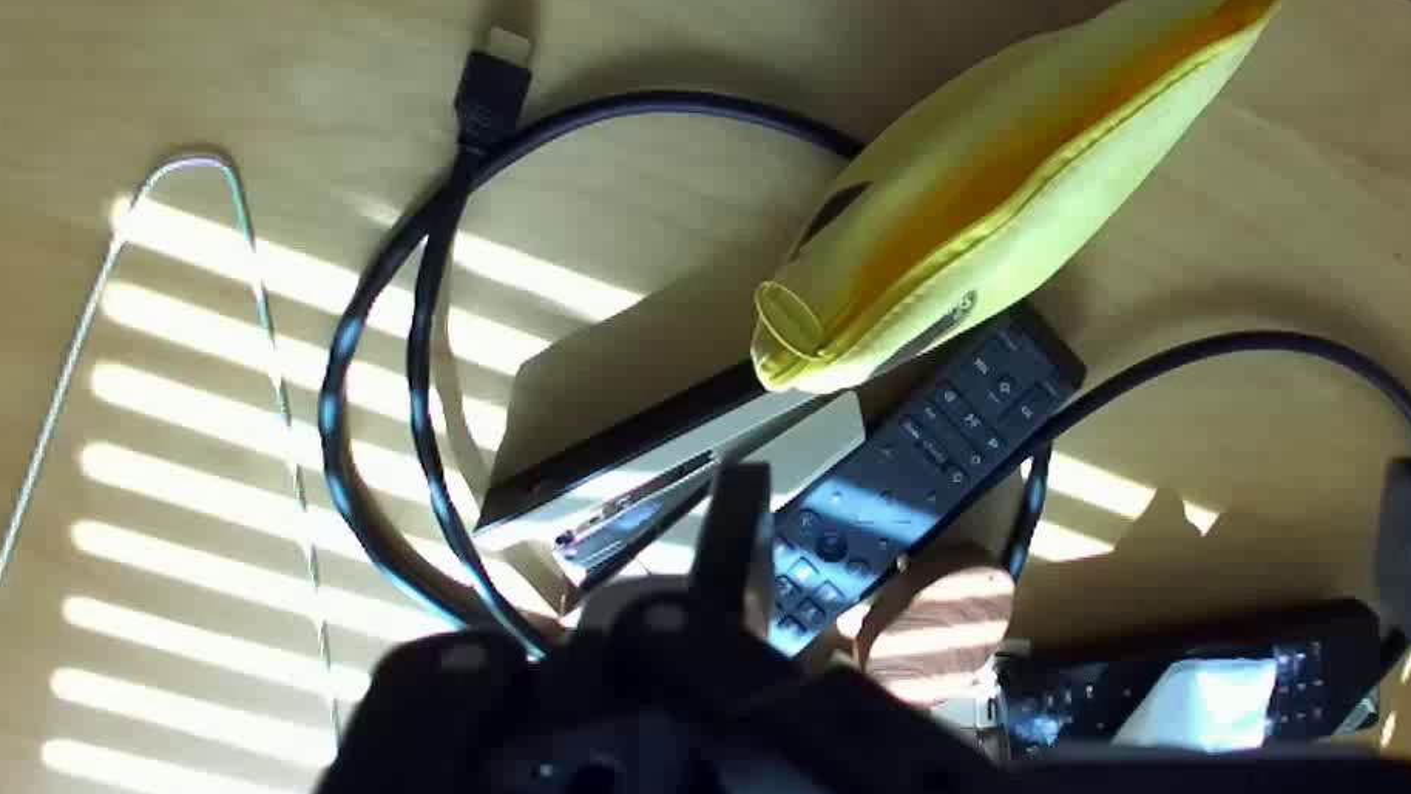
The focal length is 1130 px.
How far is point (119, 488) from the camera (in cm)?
39.2
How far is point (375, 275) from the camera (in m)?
0.38
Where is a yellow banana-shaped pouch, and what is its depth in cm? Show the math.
Position in the image: (1002, 169)
Endpoints: (992, 55), (1122, 201)
Apparent size = sqrt((1122 - 992)**2 + (201 - 55)**2) = 195 px
Real size ~ 6.6 cm
Distance = focal length * real size / apparent size = 1130 * 6.6 / 195 = 38.2 cm
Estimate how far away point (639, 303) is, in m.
0.41
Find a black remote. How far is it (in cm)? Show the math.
Position in the image: (885, 501)
Endpoints: (866, 440), (947, 523)
Apparent size = sqrt((947 - 866)**2 + (523 - 440)**2) = 116 px
Real size ~ 4.4 cm
Distance = focal length * real size / apparent size = 1130 * 4.4 / 116 = 42.9 cm
